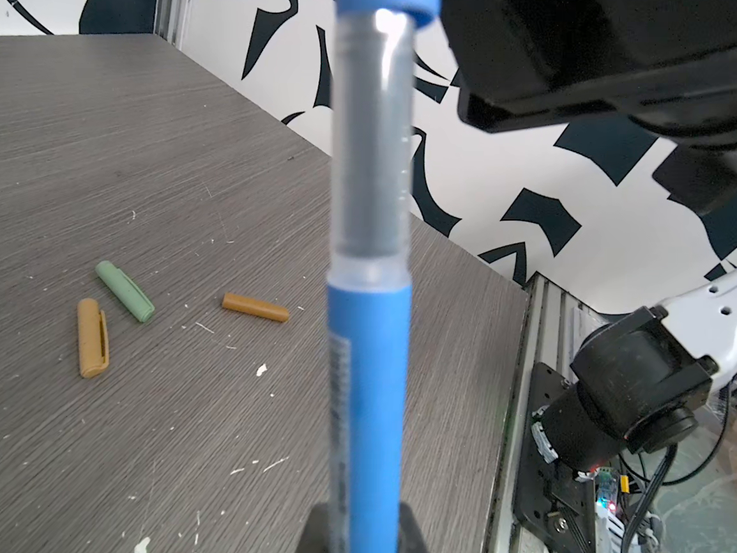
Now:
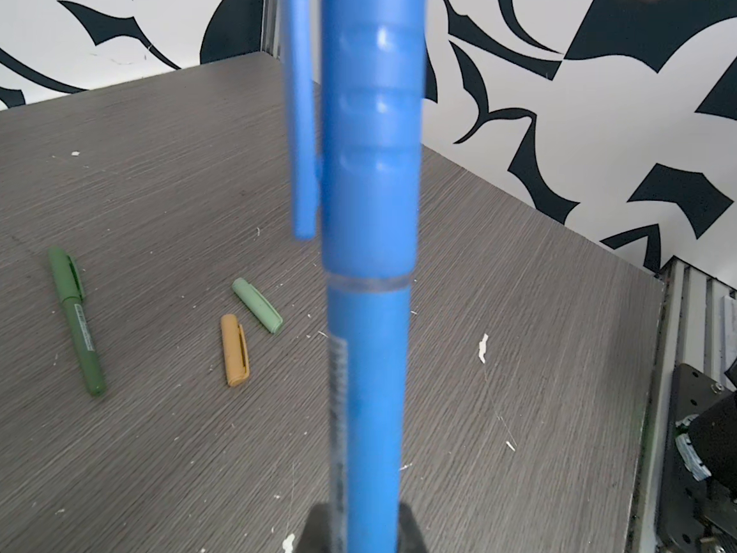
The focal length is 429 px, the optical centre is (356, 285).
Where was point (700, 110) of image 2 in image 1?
[557, 144]
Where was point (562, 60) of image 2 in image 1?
[448, 86]
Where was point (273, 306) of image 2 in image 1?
[145, 294]
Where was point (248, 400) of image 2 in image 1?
[105, 393]
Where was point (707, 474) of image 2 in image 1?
[555, 456]
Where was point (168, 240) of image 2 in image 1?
[19, 214]
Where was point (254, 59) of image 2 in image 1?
[145, 40]
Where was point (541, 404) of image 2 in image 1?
[418, 397]
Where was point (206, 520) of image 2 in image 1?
[39, 529]
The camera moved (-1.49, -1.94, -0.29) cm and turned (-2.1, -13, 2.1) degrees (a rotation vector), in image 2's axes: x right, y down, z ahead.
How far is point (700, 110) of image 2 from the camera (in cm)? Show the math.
Match in image 1: (557, 144)
Lens distortion: small, but non-square pixels can throw off triangulation
Depth by eye ≈ 50.9 cm
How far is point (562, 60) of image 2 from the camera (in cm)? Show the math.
Match in image 1: (448, 86)
Lens distortion: small, but non-square pixels can throw off triangulation
Depth by eye ≈ 56.3 cm
